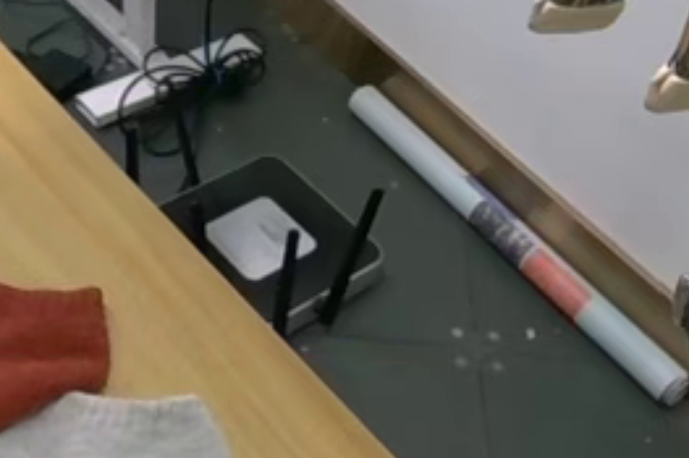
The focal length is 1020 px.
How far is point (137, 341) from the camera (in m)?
0.398
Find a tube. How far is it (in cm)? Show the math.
Position in the image: (517, 252)
Edge pixels: (353, 94), (683, 396)
Size in the image = √((683 - 353)² + (396 - 94)²) = 447 px
Actual size ≈ 59.5 cm
Depth = focal length × actual size / size in the image = 1020 × 59.5 / 447 = 135.8 cm
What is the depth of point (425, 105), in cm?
141.3
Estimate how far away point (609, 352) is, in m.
1.187
